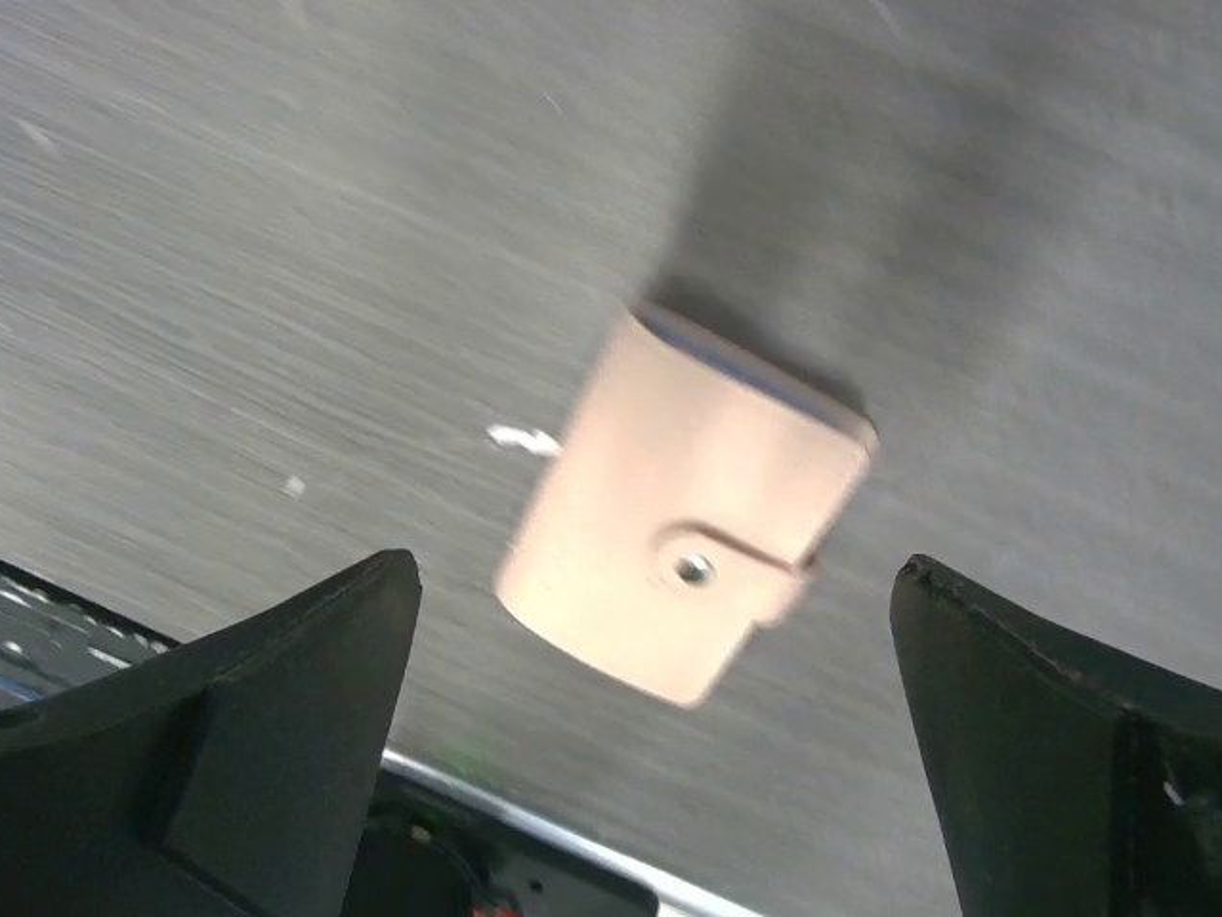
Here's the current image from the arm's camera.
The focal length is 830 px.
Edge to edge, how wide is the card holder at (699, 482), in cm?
Maybe 7.7cm.
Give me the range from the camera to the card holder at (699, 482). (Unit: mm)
Estimated at 220mm.
